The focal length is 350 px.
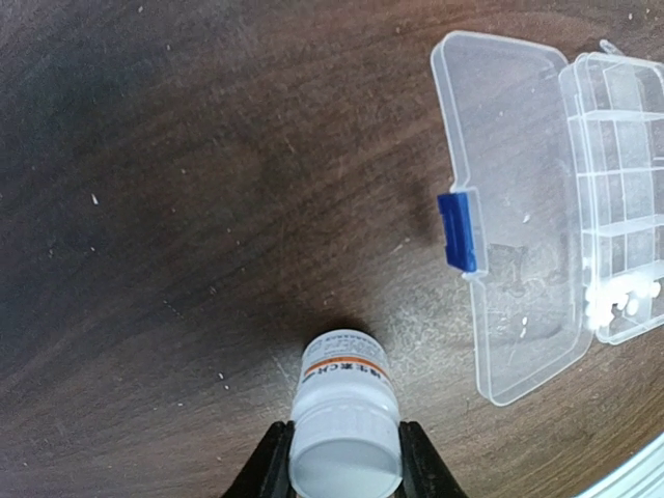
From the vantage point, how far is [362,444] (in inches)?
2.74

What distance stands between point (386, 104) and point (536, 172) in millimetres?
67

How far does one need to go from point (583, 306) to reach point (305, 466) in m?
0.138

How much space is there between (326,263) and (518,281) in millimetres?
80

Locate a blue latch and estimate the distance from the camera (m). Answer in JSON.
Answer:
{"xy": [458, 230], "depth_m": 0.105}

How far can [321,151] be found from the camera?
0.123m

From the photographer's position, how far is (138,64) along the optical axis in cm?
11.4

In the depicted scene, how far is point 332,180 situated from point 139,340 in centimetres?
10.8

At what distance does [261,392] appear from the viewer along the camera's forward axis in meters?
0.139

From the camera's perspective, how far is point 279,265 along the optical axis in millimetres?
130

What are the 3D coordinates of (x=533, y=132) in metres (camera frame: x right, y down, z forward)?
(0.079, -0.052, 0.121)

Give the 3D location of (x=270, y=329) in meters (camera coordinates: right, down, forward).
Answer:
(-0.028, 0.027, 0.134)

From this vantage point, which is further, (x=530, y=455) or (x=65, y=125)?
(x=530, y=455)

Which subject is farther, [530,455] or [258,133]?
[530,455]

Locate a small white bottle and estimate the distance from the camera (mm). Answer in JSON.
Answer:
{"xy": [347, 394], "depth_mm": 85}

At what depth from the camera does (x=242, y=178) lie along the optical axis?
12.4 centimetres

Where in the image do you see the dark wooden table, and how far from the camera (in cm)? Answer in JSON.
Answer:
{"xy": [156, 209], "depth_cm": 12.5}

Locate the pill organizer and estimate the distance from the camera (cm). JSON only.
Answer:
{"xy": [623, 156], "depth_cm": 11.5}

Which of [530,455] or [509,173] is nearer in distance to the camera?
[509,173]

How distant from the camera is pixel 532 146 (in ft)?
0.402

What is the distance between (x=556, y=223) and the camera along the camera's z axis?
0.128 meters
